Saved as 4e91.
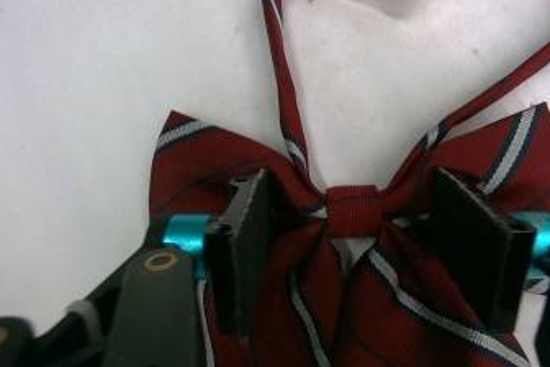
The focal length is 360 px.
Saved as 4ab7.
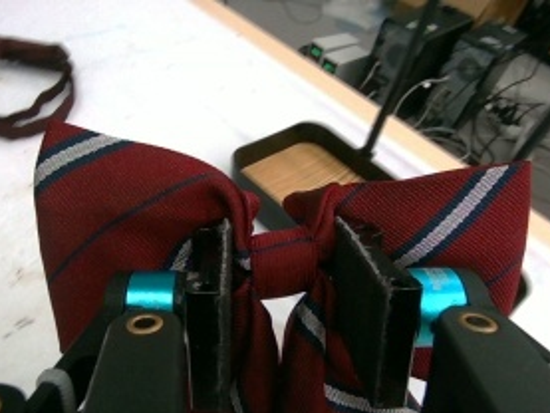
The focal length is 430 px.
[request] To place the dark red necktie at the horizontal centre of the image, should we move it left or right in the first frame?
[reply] left
